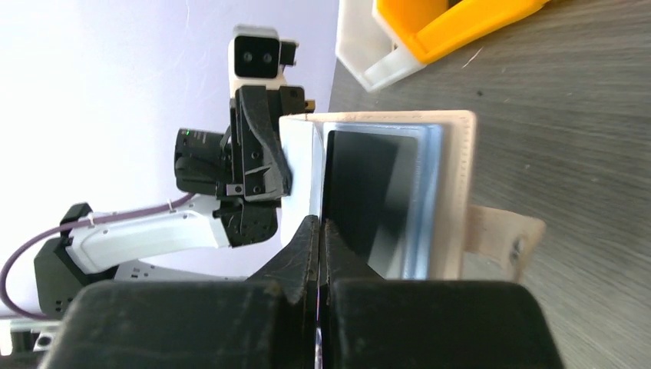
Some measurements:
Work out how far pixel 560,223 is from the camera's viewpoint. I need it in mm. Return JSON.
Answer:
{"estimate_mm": 198}
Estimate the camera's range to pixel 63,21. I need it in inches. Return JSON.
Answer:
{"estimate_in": 23.5}
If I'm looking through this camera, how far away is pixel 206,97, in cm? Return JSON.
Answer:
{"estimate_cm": 70.0}
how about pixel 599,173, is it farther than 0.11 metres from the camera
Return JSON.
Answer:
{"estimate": true}
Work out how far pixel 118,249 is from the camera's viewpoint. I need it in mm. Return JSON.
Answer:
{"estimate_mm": 391}
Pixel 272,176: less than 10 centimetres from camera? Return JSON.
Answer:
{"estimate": false}
